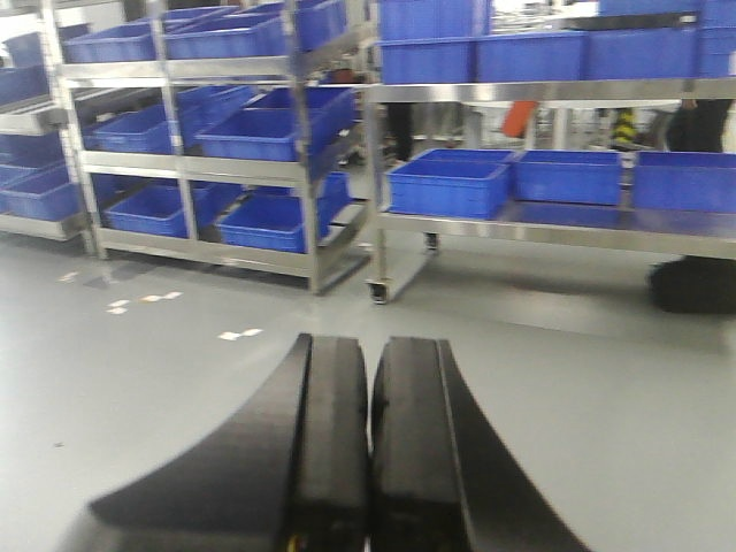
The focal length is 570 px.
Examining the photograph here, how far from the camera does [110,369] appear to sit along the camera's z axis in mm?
1884

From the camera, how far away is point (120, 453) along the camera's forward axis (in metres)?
1.50

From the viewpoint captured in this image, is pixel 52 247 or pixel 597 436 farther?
pixel 52 247

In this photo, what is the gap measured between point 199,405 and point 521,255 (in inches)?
61.51

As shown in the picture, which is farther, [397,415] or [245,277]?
[245,277]

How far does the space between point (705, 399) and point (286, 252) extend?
1506mm

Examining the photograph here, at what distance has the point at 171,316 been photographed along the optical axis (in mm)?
2216

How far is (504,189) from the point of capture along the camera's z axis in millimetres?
2170

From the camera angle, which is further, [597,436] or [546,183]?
[546,183]

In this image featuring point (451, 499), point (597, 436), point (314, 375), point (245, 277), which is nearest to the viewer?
point (451, 499)

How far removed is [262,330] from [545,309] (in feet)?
3.41

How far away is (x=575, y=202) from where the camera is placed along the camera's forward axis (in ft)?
7.08

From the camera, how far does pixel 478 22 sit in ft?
6.20

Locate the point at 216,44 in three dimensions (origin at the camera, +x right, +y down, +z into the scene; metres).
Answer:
(-0.530, -0.796, 2.185)

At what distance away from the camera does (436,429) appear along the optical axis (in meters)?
0.09

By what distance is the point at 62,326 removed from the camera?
7.224 feet

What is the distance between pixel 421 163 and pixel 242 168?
74.9 cm

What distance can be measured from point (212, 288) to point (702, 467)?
6.005 ft

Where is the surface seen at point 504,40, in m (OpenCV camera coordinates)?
(0.486, -0.694, 1.875)

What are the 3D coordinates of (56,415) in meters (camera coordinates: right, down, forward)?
(-0.866, 0.474, 1.667)

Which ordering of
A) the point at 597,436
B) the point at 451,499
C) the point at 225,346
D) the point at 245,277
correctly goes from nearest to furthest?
the point at 451,499 → the point at 597,436 → the point at 225,346 → the point at 245,277

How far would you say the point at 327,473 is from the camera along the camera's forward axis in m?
0.08

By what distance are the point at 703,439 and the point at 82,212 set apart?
2.62 m
